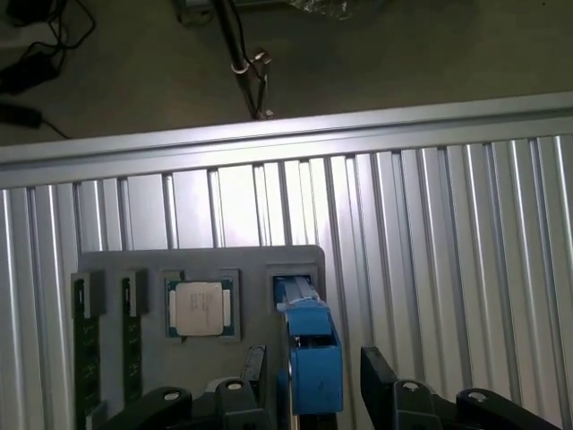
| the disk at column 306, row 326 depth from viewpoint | 13.5 cm. |
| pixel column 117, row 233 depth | 29.8 cm. |
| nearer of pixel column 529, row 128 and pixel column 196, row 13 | Pixel column 529, row 128. |
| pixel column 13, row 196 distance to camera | 30.1 cm. |
